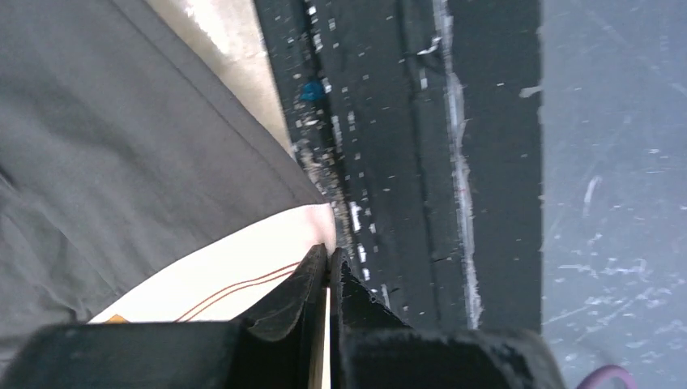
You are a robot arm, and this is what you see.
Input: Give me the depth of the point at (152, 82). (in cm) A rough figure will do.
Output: 15
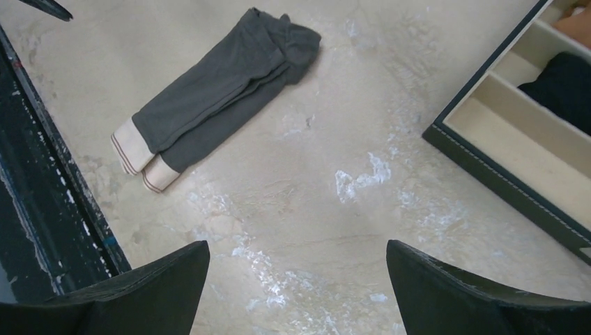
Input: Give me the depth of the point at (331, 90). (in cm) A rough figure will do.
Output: 33
